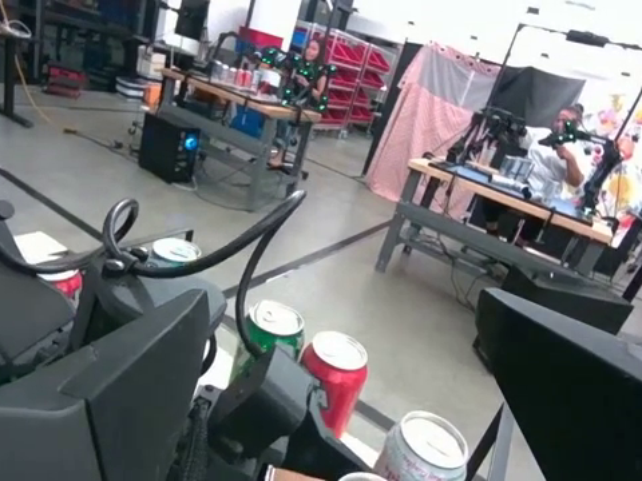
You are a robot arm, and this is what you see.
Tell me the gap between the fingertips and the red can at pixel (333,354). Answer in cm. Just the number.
31.8
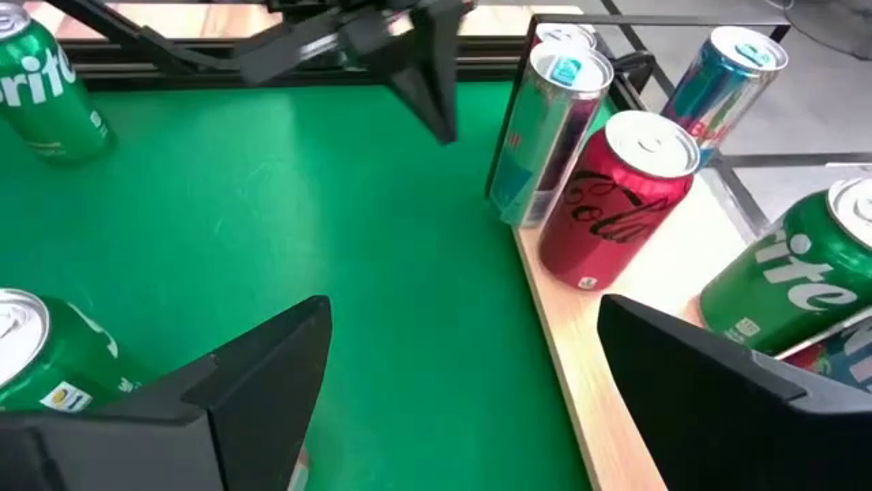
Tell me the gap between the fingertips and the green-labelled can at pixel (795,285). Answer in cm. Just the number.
24.2
